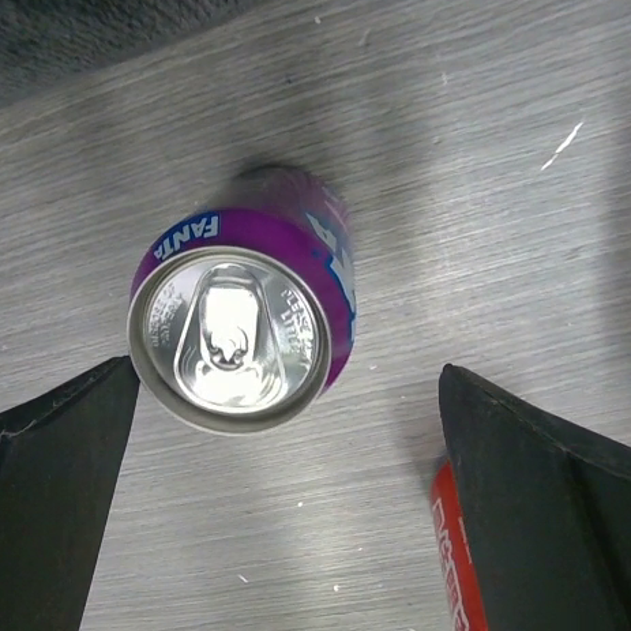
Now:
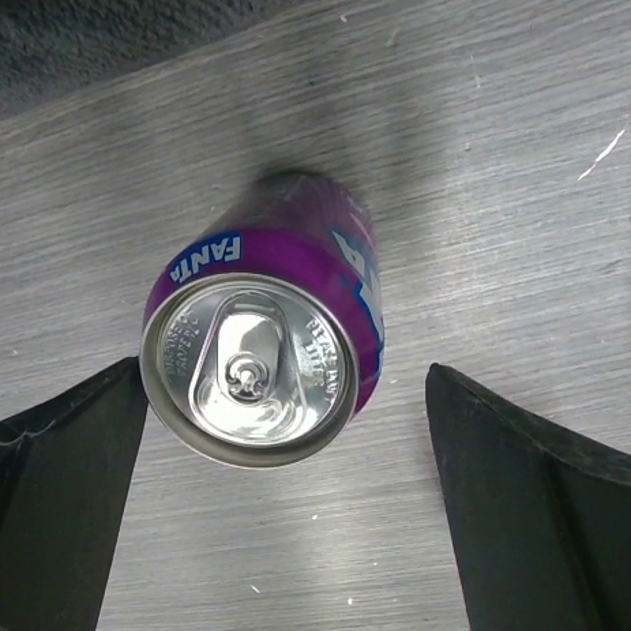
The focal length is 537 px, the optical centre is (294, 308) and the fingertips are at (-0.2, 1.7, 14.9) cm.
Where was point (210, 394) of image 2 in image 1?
[193, 364]
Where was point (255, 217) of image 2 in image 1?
[234, 203]
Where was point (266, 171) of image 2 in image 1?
[247, 165]
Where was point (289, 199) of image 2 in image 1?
[267, 188]
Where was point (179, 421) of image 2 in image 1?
[164, 391]
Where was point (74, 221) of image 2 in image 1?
[62, 216]
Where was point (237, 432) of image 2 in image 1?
[219, 401]
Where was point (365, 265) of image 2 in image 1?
[337, 243]
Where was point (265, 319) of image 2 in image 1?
[244, 290]
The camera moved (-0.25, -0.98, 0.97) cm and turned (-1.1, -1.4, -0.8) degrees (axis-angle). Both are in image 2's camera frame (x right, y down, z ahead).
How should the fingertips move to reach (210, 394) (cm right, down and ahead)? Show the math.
Match in image 1: (193, 364)
Lens distortion: small
Corrected for the turn = (193, 364) rotated by (1.1, 1.4, 0.8) degrees = (206, 352)
Disparity in y = 352 - 394 = -42 px
Pixels from centre = 352 - 308 = 44 px
Depth = (focal length × move down - pixels from centre × move ahead) / disparity = (537 × (-0.98) - 44 × 0.97) / (-42) = (-526.26 - 42.68) / (-42) = -568.94 / (-42) = 13.5 cm
Right of the camera = (x - centre x) × depth / focal length = (210 - 294) × 13.5 / 537 = -2.1 cm
Down from the camera = (y - centre y) × depth / focal length = (394 - 308) × 13.5 / 537 = 2.2 cm
Offset = (right, down, depth) - fingertips = (-2.1, 2.2, 13.5) - (-0.2, 1.7, 14.9) = (-1.9, 0.5, -1.4) cm
Between the fingers? yes
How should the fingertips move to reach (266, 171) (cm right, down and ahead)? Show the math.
Match in image 1: (247, 165)
Lens distortion: small
Corrected for the turn = (247, 165) rotated by (1.1, 1.4, 0.8) degrees = (262, 154)
Disparity in y = 154 - 171 = -17 px
Pixels from centre = 154 - 308 = -154 px
Depth = (focal length × move down - pixels from centre × move ahead) / disparity = (537 × (-0.98) - (-154) × 0.97) / (-17) = (-526.26 - (-149.38)) / (-17) = -376.88 / (-17) = 22.2 cm
Right of the camera = (x - centre x) × depth / focal length = (266 - 294) × 22.2 / 537 = -1.2 cm
Down from the camera = (y - centre y) × depth / focal length = (171 - 308) × 22.2 / 537 = -5.7 cm
Offset = (right, down, depth) - fingertips = (-1.2, -5.7, 22.2) - (-0.2, 1.7, 14.9) = (-1.0, -7.4, 7.3) cm
Between the fingers? no
